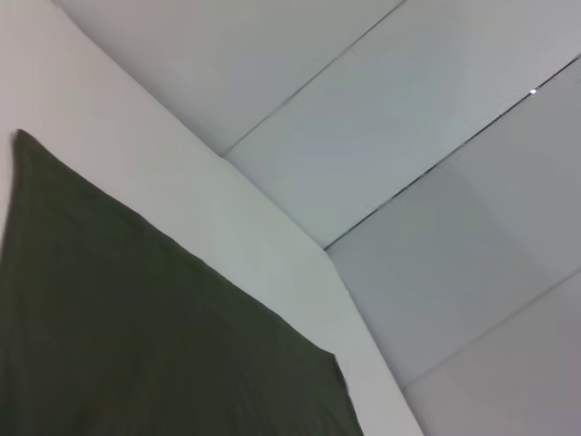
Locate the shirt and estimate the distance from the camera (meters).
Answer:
(135, 337), 0.421 meters

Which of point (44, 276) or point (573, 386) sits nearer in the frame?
point (44, 276)

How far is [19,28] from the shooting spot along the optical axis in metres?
0.64

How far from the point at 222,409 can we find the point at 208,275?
190 mm

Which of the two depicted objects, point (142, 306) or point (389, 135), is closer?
point (142, 306)

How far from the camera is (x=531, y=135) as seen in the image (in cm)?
113.6

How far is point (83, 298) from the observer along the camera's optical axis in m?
0.40

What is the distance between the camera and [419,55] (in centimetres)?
106.1

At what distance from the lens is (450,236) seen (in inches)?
44.33

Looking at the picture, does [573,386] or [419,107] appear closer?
[573,386]

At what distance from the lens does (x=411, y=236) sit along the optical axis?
46.34 inches

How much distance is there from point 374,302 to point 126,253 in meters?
0.74

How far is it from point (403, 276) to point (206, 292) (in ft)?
2.13

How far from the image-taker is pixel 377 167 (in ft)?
3.91

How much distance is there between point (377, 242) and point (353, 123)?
0.28 metres

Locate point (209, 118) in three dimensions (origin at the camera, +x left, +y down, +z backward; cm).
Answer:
(13.7, -18.9, -101.2)

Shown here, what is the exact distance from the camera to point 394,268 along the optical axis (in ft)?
3.82

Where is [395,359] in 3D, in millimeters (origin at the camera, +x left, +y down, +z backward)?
(-213, 264, -1065)
